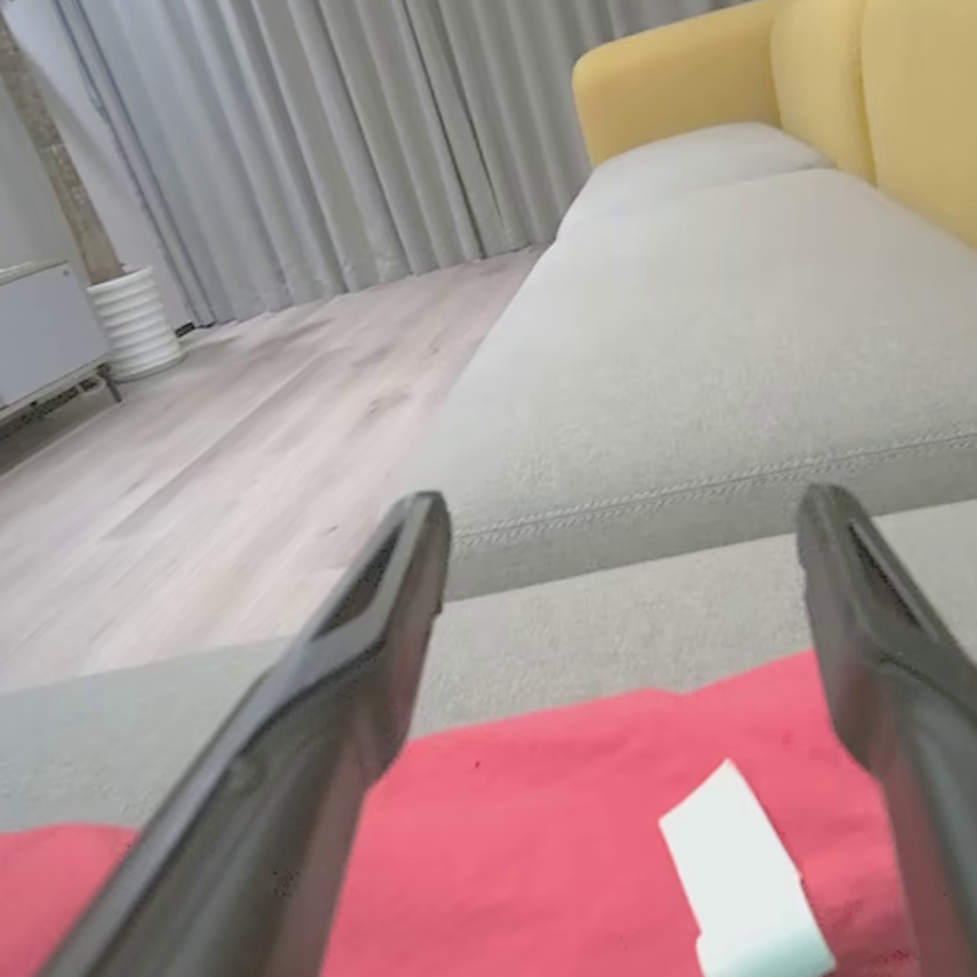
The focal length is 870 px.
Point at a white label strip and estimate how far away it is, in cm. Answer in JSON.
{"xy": [763, 951], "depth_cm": 17.6}
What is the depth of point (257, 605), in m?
1.28
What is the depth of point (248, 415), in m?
2.29
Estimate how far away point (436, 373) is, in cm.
221.9
